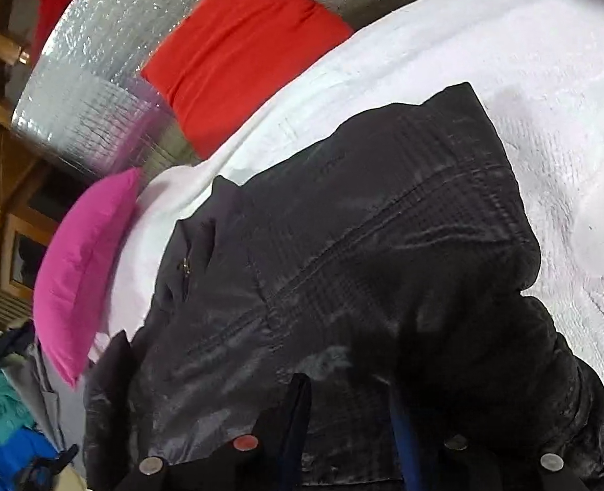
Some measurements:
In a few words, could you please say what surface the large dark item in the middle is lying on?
A soft white blanket or cover

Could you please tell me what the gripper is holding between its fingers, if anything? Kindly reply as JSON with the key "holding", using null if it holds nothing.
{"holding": null}

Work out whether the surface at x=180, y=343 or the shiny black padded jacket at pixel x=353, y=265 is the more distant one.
the surface at x=180, y=343

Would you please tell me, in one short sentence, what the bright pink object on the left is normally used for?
It is a cushion, normally used for resting the head or back on comfortably.

